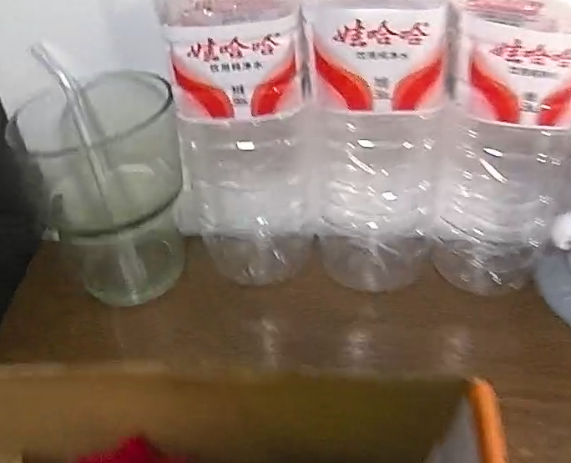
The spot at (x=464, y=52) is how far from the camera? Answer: 25.0 centimetres
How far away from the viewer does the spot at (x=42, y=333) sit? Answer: 32.3 centimetres
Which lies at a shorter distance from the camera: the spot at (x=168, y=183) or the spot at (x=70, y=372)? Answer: The spot at (x=70, y=372)
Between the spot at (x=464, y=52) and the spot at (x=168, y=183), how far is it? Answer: 15.4 centimetres
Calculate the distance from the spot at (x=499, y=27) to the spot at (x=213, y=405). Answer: 19.2 centimetres
